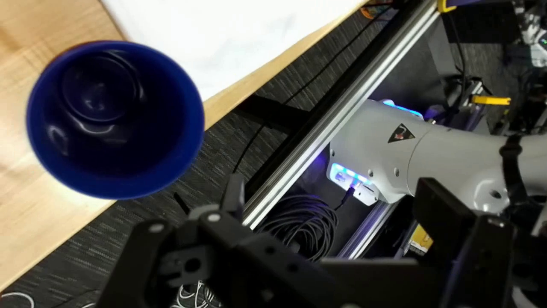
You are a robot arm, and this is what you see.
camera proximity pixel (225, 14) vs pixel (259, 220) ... Pixel (225, 14)
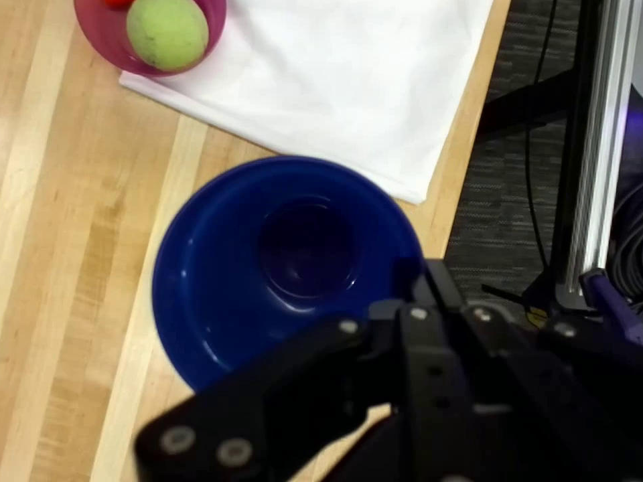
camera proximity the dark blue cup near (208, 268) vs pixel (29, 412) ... The dark blue cup near (208, 268)
